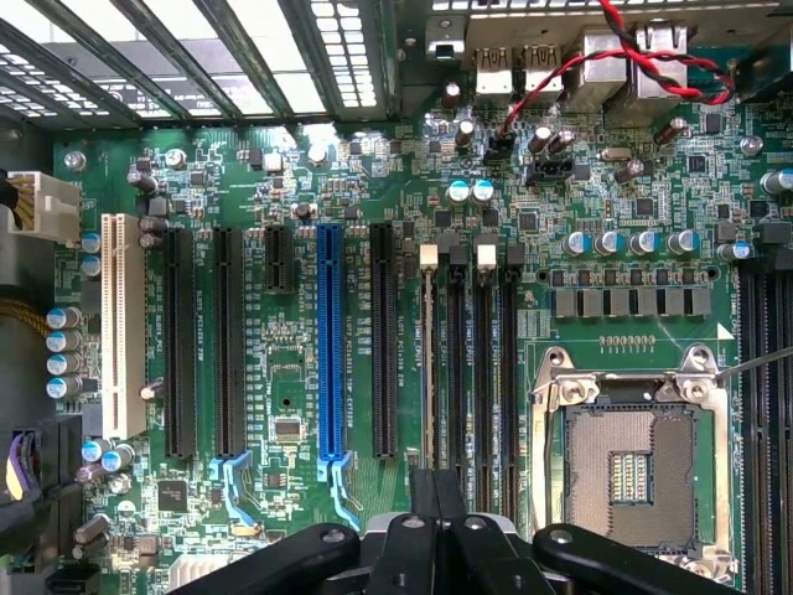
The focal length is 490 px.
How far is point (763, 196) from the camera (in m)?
0.190
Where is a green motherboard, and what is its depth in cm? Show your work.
Pixel: (376, 272)
Opposite edges: (143, 353), (738, 343)
Apparent size = √((738 − 143)² + (353 − 343)²) = 595 px
True size ≈ 23.6 cm
Depth = focal length × true size ÷ apparent size = 490 × 23.6 ÷ 595 = 19.4 cm
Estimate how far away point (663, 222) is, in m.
0.191
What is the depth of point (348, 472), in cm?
19.4
